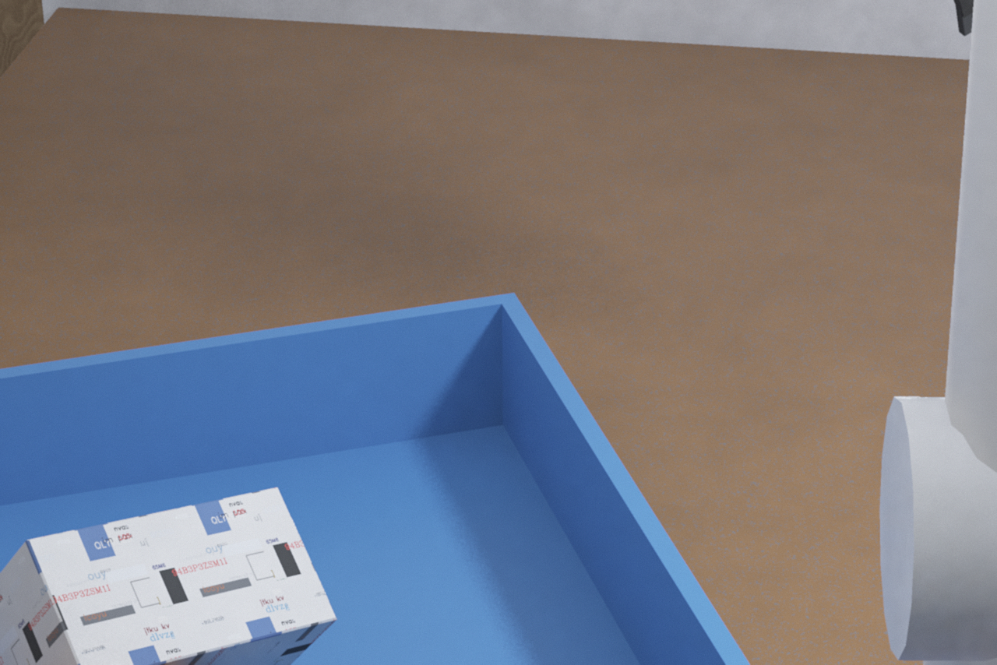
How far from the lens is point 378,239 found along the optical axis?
154.7cm

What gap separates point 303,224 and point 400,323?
0.892 ft

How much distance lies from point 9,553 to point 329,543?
0.154 metres

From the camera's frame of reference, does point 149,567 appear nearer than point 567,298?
Yes

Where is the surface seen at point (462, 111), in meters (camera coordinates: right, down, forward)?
(-0.024, -0.145, 1.705)

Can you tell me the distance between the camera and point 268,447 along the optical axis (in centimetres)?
132.0

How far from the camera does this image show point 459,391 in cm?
133.7

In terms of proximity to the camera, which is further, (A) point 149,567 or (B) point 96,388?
(B) point 96,388

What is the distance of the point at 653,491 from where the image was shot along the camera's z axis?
4.277ft

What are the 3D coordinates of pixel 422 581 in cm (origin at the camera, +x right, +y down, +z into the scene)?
(-3.6, 11.8, 123.2)

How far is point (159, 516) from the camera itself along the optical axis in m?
1.077

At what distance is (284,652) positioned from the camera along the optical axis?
110.6 cm

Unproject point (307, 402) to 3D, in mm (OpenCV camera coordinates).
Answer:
(-97, 35, 1314)

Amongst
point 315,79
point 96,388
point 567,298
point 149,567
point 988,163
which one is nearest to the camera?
point 988,163

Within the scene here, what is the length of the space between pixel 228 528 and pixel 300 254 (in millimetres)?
457

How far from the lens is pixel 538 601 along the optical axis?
121.6cm

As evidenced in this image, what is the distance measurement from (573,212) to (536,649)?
44.8 cm

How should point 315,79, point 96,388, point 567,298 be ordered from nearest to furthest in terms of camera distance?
point 96,388 < point 567,298 < point 315,79

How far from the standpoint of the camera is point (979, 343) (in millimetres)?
906

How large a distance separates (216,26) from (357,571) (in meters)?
0.694

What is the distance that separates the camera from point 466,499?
4.243 ft

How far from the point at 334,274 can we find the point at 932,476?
0.647m

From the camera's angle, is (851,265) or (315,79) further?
(315,79)
